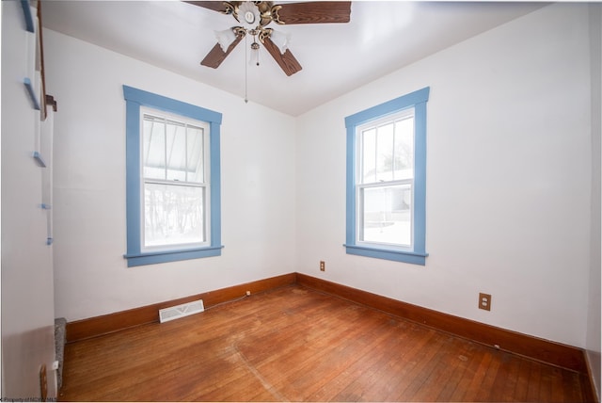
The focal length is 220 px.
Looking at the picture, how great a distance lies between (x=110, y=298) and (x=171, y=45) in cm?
241

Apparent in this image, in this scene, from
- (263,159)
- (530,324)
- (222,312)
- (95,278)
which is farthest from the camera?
(263,159)

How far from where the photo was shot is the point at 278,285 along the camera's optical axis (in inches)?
130

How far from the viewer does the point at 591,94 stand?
1480 millimetres

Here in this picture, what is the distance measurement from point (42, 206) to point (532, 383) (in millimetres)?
2964

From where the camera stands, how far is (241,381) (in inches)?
57.3

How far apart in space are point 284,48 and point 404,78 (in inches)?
56.9

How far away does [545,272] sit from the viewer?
1.63 metres

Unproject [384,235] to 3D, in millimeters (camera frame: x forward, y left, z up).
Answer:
(2637, -992, -409)

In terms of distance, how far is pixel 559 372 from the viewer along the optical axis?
1.52m

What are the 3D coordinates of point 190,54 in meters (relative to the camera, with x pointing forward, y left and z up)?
(2.16, 1.08, 1.44)

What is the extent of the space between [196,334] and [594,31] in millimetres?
3736

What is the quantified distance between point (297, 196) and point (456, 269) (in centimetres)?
227

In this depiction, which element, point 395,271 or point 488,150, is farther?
point 395,271

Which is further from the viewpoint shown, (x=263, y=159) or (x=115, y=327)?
(x=263, y=159)

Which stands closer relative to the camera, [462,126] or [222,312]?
[462,126]

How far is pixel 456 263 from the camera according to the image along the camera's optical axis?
2.02 m

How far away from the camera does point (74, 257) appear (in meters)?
1.92

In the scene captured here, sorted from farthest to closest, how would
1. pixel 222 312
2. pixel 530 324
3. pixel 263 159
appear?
1. pixel 263 159
2. pixel 222 312
3. pixel 530 324

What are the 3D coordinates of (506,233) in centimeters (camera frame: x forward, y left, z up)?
(178, -165, -26)

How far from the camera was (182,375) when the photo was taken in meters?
1.52

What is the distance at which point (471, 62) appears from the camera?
1.97 m

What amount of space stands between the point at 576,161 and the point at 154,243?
144 inches
